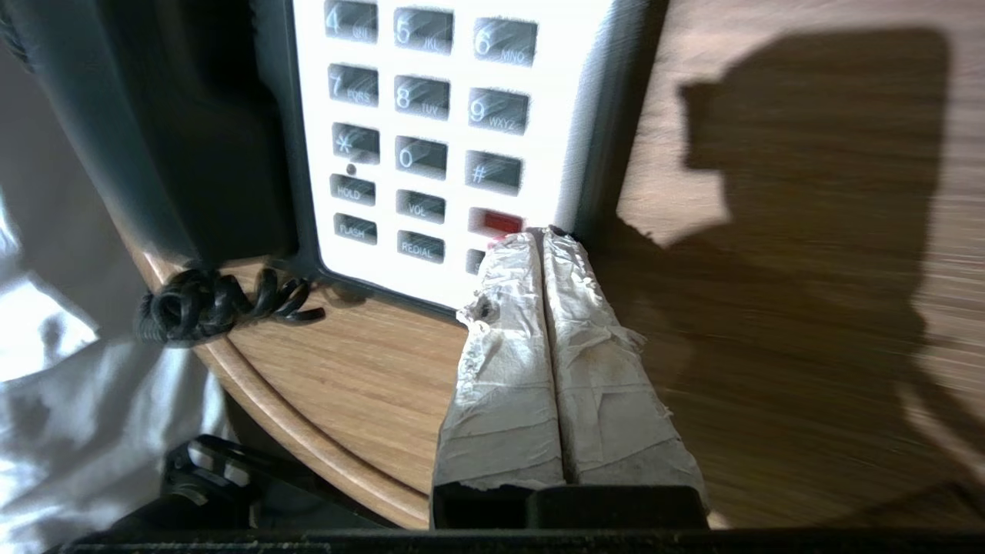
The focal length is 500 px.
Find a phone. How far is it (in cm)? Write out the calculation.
Location: (340, 137)
Endpoints: (80, 156), (628, 156)
Size in the image = 628 - 80 = 548 px
Physical size: about 14.0 cm
Depth = focal length * physical size / size in the image = 500 * 14.0 / 548 = 12.8 cm
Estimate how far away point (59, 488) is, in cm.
53.2
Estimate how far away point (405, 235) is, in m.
0.131
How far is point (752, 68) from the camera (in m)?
0.113
